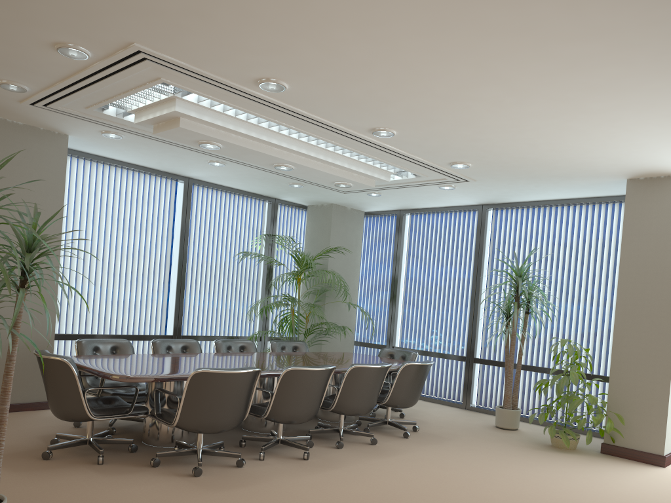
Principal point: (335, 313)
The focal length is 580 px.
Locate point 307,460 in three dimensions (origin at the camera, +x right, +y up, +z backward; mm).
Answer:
(-251, -1328, -5211)

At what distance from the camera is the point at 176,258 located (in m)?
8.24

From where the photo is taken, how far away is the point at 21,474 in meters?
4.23

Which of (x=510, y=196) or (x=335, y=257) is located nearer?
(x=510, y=196)

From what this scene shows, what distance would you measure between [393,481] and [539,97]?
3.18 m

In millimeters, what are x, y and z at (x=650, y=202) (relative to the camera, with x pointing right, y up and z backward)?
(3366, 1179, -6177)

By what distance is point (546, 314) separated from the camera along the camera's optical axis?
7.87m

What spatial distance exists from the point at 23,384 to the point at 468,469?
4720 millimetres

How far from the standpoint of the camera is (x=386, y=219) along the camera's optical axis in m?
9.91

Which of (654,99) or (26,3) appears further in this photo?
(654,99)

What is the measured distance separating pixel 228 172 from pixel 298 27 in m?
4.44

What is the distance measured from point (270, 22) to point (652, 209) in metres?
4.72

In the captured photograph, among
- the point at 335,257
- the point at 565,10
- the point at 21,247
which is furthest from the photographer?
the point at 335,257

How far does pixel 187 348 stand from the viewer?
269 inches

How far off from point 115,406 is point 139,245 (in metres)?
3.49

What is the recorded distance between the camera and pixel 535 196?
7.62m

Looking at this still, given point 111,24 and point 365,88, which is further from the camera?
point 365,88

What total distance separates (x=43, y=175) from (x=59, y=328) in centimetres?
195

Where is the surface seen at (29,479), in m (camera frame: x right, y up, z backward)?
(-2.20, -1.19, -4.15)

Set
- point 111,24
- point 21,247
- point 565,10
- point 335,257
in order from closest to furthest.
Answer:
point 21,247
point 565,10
point 111,24
point 335,257

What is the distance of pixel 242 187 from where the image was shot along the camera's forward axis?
28.5ft

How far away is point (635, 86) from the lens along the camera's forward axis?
3876 mm

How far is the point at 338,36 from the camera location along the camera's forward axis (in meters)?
3.48
